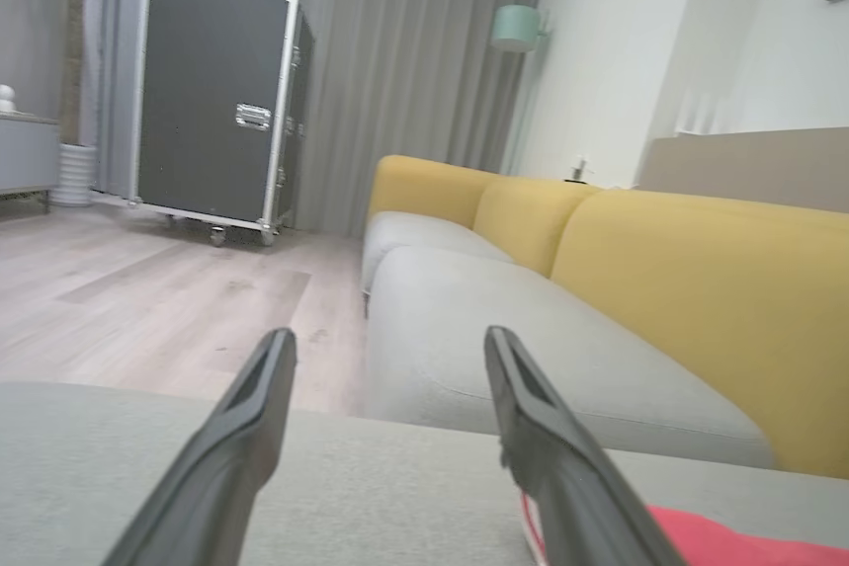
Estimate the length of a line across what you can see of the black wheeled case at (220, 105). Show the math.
True size: about 74.1 cm
Edge pixels: (139, 99), (292, 111)
Size in the image = sqrt((292 - 139)^2 + (111 - 99)^2) = 153 px
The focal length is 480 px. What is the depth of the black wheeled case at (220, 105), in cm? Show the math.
Depth = focal length * true size / size in the image = 480 * 74.1 / 153 = 232.5 cm
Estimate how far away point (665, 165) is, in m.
1.689
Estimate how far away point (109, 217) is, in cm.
275.2
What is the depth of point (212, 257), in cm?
237.2
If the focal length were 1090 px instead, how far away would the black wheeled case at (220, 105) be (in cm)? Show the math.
Depth = focal length * true size / size in the image = 1090 * 74.1 / 153 = 527.9 cm
